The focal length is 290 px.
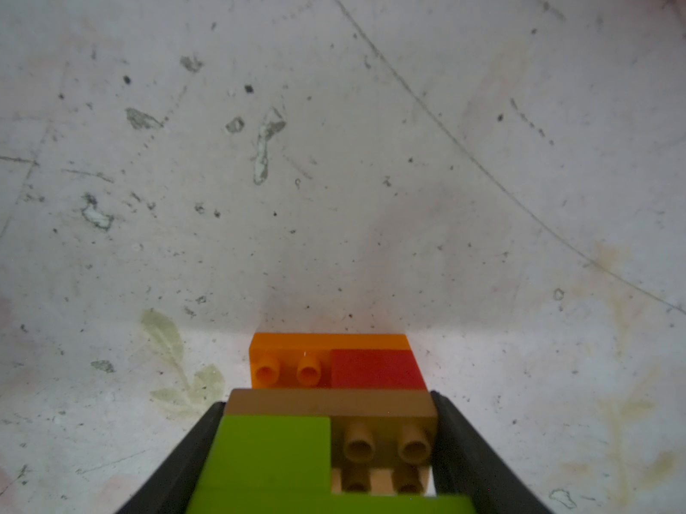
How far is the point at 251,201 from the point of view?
10.2 cm

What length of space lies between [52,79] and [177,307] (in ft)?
0.27

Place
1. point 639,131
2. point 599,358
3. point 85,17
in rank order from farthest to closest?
point 599,358, point 639,131, point 85,17

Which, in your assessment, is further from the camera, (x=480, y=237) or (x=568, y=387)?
(x=568, y=387)

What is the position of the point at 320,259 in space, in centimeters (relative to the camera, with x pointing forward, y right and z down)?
(11.0, -0.9, 0.1)

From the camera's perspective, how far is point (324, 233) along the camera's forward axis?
0.11 m

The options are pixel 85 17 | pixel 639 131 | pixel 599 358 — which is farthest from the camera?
pixel 599 358

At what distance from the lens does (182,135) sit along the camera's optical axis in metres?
0.09

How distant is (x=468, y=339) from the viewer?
125mm

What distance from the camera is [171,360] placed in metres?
0.12

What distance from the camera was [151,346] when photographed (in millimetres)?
119

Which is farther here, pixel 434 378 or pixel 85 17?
pixel 434 378

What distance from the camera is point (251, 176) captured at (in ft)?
0.33

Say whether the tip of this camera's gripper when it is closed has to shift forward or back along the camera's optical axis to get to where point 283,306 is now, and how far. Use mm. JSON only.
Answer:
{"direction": "forward", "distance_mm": 20}

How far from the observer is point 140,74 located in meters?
0.09

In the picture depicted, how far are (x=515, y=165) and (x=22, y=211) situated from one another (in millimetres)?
177

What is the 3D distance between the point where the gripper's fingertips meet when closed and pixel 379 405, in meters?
0.02

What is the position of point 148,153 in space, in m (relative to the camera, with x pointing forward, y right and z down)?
(0.094, -0.067, -0.033)

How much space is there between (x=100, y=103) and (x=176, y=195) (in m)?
0.04

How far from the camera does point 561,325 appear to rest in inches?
4.93

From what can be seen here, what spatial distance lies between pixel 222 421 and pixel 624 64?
158 mm

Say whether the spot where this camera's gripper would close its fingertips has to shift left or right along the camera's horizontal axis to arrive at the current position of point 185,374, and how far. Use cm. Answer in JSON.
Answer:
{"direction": "left", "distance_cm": 6.4}

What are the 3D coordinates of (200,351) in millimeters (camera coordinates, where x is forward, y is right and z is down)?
(121, -62, 38)

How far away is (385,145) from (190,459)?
0.10 m

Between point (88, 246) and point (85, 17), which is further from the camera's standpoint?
point (88, 246)

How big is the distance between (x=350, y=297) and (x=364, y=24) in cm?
8.6

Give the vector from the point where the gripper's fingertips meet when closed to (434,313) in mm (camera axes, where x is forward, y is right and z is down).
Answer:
(24, 42, -27)
